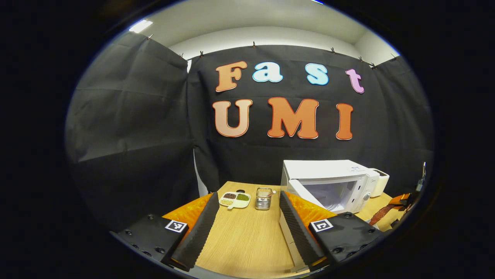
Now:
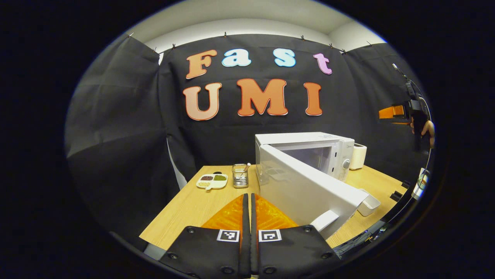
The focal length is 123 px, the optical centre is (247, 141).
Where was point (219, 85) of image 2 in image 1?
[250, 102]
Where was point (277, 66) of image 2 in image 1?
[310, 84]
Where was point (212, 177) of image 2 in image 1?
[235, 196]
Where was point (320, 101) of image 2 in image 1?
[351, 124]
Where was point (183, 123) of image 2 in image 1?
[210, 135]
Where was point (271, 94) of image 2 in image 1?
[303, 116]
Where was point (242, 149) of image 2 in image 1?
[268, 169]
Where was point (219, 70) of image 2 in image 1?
[249, 85]
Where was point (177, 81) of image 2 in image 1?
[206, 91]
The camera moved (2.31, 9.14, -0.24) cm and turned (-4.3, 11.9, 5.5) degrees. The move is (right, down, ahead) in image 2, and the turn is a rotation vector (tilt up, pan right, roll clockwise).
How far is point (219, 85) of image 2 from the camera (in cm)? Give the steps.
Match in image 1: (250, 102)
Lens distortion: too large to triangulate
Depth by eye ~ 82.9 cm
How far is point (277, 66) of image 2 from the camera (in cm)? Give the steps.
Match in image 1: (310, 84)
Lens distortion: too large to triangulate
Depth by eye ~ 80.3 cm
